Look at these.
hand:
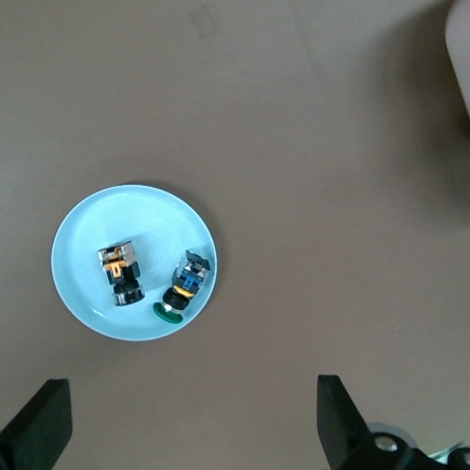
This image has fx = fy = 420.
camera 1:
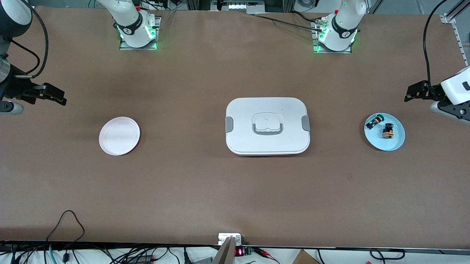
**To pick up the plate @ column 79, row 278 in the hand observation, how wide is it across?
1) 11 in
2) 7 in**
2

